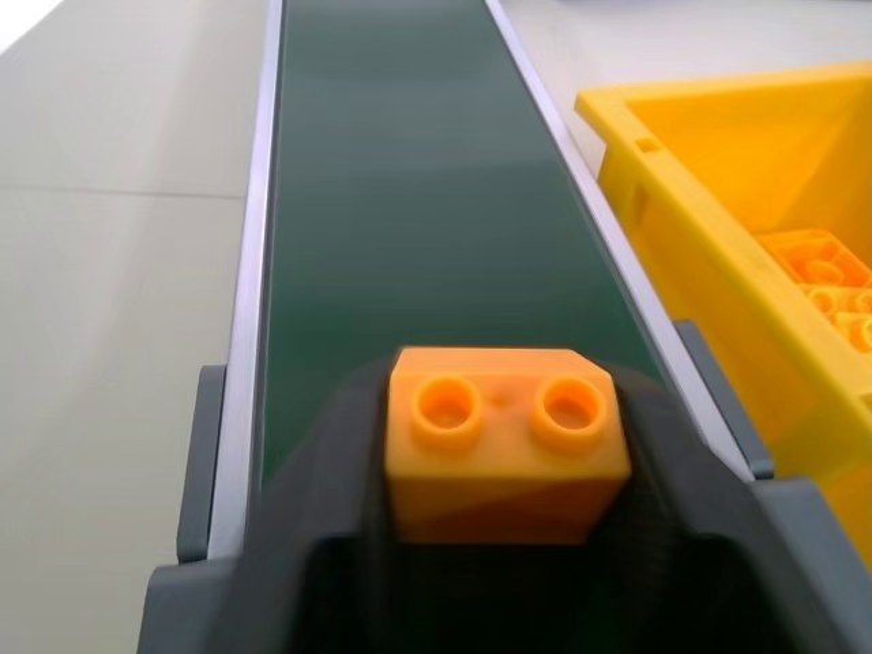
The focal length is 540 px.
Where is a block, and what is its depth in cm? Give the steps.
Position in the image: (507, 448)
Endpoints: (386, 445), (624, 445)
Span in pixels = 624 - 386 = 238 px
Real span ≈ 3.0 cm
Distance from the camera = focal length × real span / span in pixels = 540 × 3.0 / 238 = 6.8 cm
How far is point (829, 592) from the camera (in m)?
0.081
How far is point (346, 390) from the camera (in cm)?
7.6
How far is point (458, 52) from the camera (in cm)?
19.0
